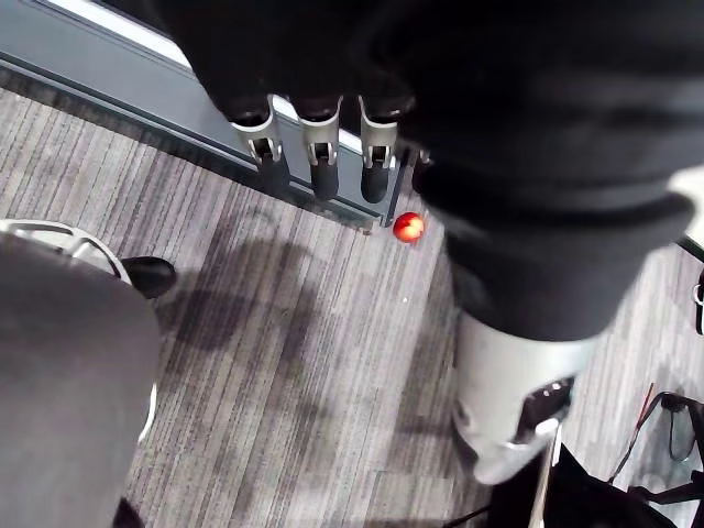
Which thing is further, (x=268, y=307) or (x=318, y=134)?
(x=268, y=307)

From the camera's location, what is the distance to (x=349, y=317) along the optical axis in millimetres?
632

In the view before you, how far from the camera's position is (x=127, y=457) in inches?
5.89

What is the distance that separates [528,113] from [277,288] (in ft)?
1.851

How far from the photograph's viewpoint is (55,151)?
1.534 ft

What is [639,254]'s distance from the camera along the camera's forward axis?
0.206ft

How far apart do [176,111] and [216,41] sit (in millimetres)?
430

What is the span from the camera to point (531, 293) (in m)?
0.072

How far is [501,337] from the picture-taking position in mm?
83

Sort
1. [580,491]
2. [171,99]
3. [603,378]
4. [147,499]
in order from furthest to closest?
[603,378], [580,491], [147,499], [171,99]

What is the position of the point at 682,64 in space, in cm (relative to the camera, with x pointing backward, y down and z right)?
(-4.3, -2.7, 4.1)

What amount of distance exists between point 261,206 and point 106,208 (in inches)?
8.66

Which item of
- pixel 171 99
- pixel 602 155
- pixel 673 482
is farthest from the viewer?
pixel 673 482

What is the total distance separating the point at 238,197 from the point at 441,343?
0.491 metres

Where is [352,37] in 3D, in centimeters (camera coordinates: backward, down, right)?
(-6.0, -4.2, -0.2)

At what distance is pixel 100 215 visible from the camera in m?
0.488

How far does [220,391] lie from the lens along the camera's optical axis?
0.554 metres

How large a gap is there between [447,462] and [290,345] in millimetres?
441

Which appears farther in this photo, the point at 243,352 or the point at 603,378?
the point at 603,378

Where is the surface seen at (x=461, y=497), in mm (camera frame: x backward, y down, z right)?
(-749, 499, 217)

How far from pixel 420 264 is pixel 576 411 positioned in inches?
22.77

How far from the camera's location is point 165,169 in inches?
20.38
